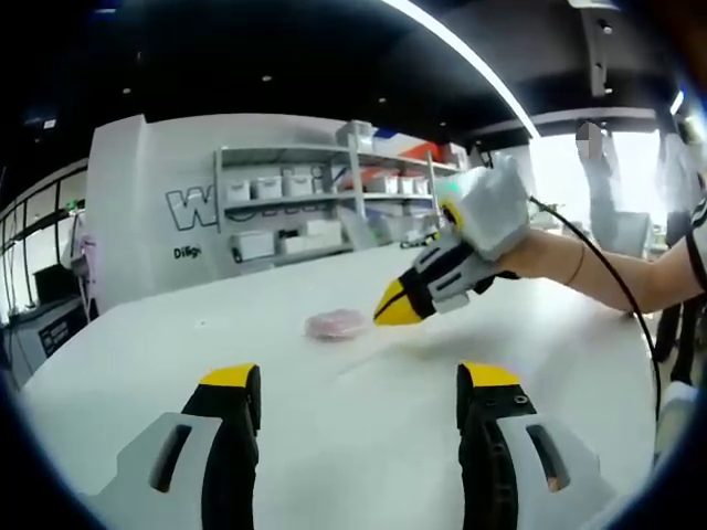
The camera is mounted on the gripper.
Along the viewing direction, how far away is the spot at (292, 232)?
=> The depth is 118.9 in.
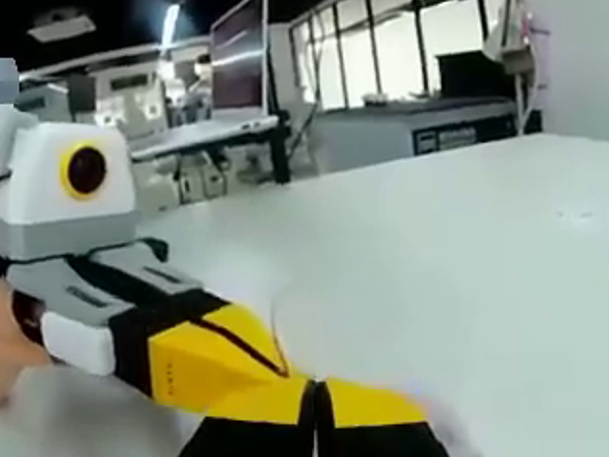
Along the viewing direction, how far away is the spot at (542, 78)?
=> The depth is 97.6 in.
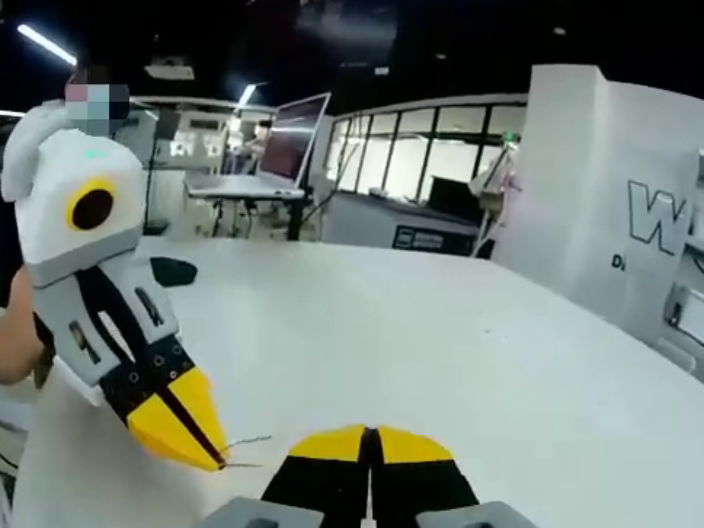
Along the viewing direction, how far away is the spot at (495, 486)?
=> The depth is 7.1 in.
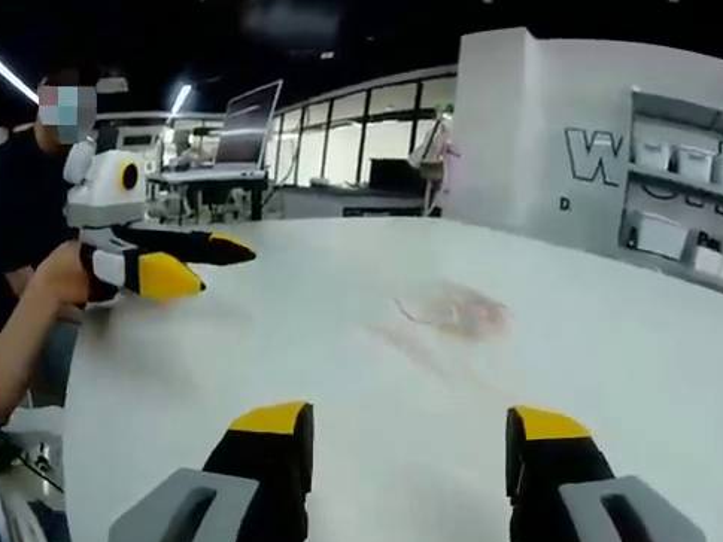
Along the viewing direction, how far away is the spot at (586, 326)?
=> The depth is 11.9 in.
